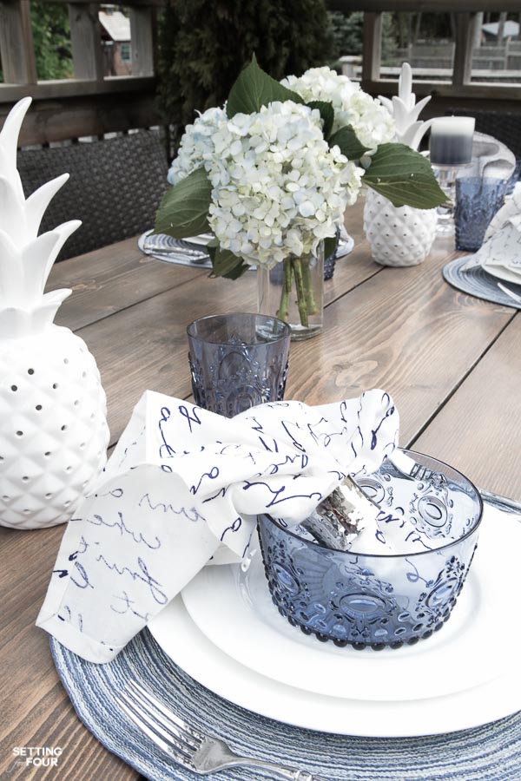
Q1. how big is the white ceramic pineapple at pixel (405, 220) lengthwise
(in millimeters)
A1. 246

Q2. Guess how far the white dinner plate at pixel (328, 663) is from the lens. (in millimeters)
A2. 720

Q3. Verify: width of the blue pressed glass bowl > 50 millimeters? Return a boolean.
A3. True

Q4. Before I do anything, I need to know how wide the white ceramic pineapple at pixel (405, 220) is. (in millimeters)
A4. 86

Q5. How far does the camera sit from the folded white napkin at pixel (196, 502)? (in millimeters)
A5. 749

